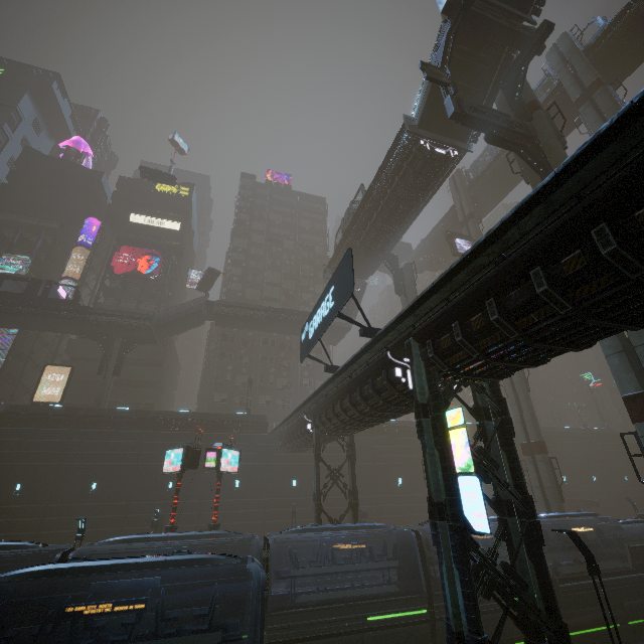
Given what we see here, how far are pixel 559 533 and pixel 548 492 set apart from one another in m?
7.40

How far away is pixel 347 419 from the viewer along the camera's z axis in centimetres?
1778

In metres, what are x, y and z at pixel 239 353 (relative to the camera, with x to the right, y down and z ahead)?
(-12.41, 4.80, 48.72)

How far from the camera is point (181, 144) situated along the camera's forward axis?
63.9m

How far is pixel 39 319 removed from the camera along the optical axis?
1347 inches

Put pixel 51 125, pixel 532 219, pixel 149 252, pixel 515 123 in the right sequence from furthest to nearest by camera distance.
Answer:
1. pixel 51 125
2. pixel 149 252
3. pixel 515 123
4. pixel 532 219

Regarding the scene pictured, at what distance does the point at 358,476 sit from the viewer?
115 ft

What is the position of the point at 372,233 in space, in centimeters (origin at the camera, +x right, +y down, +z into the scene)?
(480, -832, 3042)

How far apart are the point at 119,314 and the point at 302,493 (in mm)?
27309

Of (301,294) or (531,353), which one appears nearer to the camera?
(531,353)

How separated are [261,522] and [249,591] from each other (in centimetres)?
637

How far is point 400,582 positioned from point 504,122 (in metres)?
27.3

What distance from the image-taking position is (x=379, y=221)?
1148 inches

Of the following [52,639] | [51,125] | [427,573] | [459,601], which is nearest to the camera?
[459,601]

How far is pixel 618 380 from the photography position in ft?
45.2

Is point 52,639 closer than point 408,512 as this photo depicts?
Yes

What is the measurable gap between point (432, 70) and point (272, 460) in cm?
3394

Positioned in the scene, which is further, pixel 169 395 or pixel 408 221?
pixel 169 395

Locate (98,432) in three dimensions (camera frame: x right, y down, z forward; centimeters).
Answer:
(-2072, 1020, 2980)

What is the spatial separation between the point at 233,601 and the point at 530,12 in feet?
121

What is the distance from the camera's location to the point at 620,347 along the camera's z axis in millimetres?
13859

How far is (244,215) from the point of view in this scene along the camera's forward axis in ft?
193

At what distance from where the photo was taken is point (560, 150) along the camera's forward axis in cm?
1784
